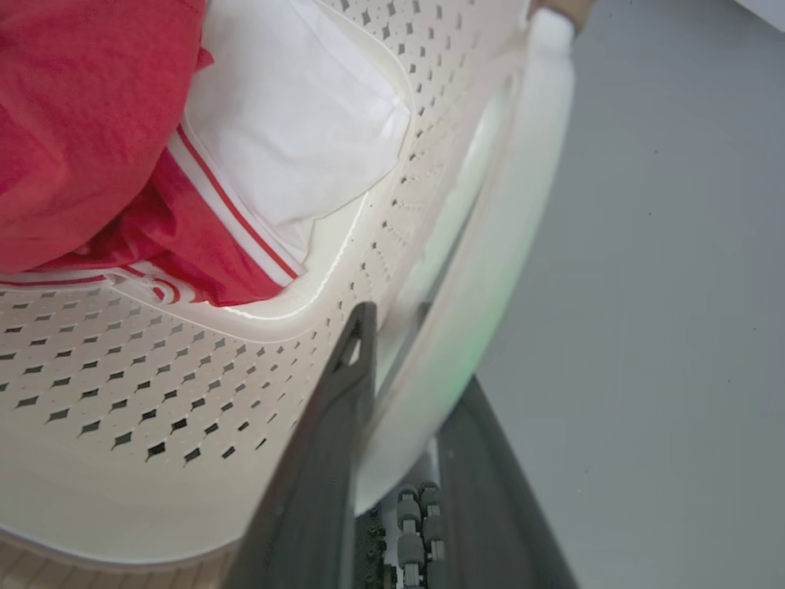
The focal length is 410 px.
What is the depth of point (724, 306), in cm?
39.4
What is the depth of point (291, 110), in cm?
23.9
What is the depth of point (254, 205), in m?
0.24
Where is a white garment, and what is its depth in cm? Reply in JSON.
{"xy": [295, 121], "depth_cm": 24.0}
